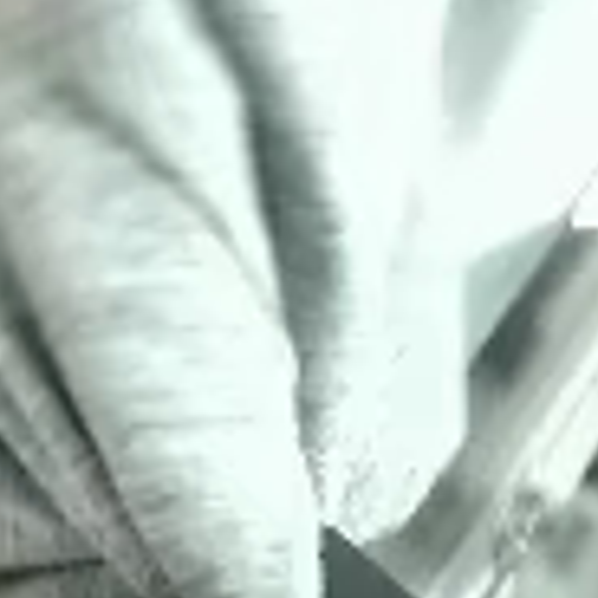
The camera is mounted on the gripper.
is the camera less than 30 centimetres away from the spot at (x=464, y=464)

no

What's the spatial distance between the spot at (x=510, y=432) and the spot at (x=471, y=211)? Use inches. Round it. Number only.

4

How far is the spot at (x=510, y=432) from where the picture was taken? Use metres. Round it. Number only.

0.64

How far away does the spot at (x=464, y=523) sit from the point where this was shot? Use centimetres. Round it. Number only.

61

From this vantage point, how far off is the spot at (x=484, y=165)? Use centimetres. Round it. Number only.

60

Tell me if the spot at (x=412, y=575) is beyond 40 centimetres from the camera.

yes

